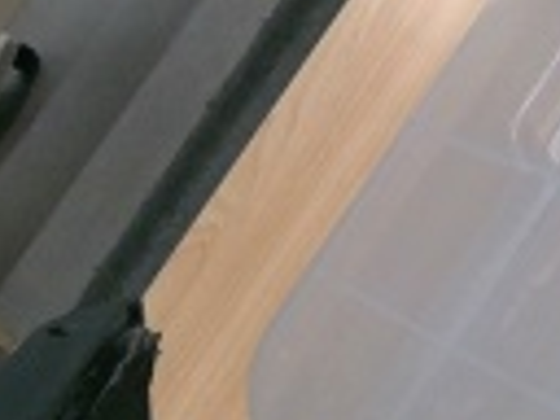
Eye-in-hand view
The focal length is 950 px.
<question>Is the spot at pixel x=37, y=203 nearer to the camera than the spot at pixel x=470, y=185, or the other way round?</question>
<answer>Going with the spot at pixel x=470, y=185.</answer>
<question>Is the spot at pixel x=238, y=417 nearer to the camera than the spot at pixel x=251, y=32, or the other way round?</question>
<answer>Going with the spot at pixel x=238, y=417.</answer>
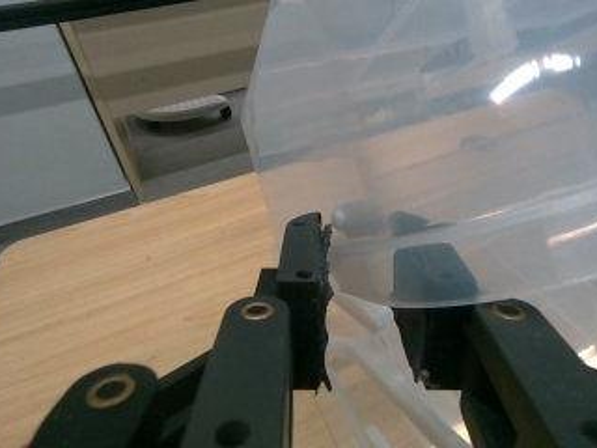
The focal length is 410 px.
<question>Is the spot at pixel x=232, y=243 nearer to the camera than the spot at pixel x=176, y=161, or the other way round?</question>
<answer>Going with the spot at pixel x=232, y=243.</answer>
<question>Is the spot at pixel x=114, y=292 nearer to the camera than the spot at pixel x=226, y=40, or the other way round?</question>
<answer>Going with the spot at pixel x=114, y=292.</answer>
